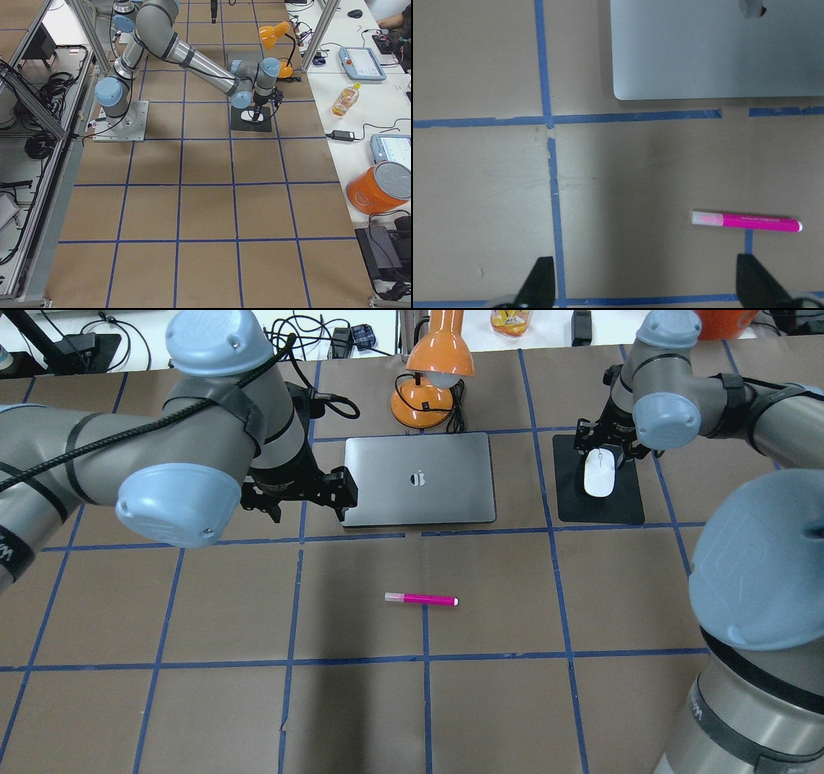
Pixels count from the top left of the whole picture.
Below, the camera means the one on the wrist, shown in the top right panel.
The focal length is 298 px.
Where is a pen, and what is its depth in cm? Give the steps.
Pixel: (746, 222)
Edge pixels: (692, 217), (801, 225)
Size in pixels = sqrt((801 - 692)^2 + (225 - 217)^2) = 109 px
Actual size ≈ 13.5 cm
Depth = focal length * actual size / size in pixels = 298 * 13.5 / 109 = 36.9 cm
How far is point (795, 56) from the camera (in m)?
0.335
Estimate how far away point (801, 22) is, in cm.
32.9
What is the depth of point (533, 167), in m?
0.365
